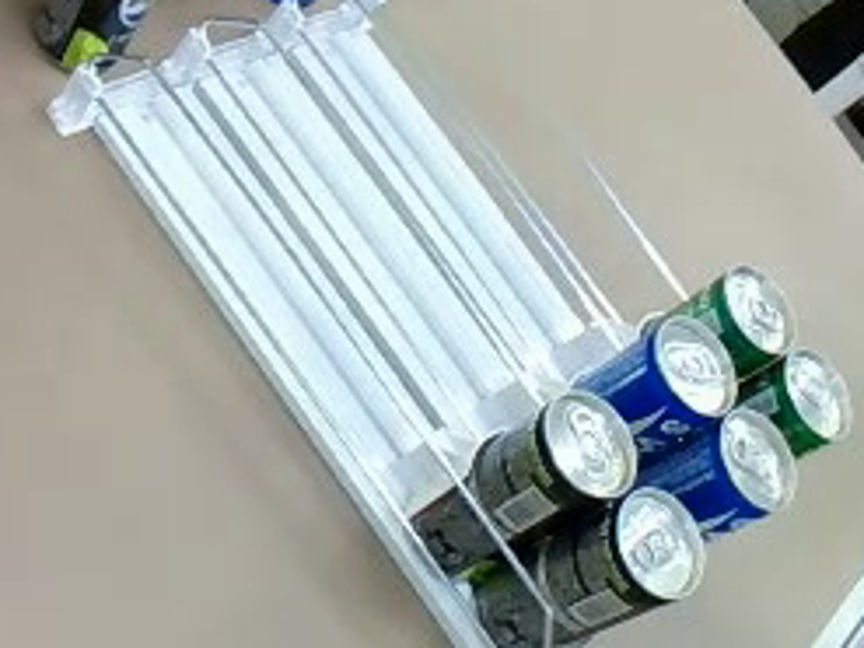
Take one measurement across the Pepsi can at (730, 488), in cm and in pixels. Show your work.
Real size ~ 4.5 cm
Edge pixels: (700, 438), (749, 519)
Apparent size = sqrt((749 - 700)**2 + (519 - 438)**2) = 95 px
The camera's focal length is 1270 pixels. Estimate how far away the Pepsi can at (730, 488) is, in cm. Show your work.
Distance from the camera = focal length * real size / apparent size = 1270 * 4.5 / 95 = 60.2 cm
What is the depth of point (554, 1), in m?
0.898
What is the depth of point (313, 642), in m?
0.593
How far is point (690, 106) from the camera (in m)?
0.929
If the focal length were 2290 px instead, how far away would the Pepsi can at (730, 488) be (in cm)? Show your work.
Distance from the camera = focal length * real size / apparent size = 2290 * 4.5 / 95 = 108.5 cm
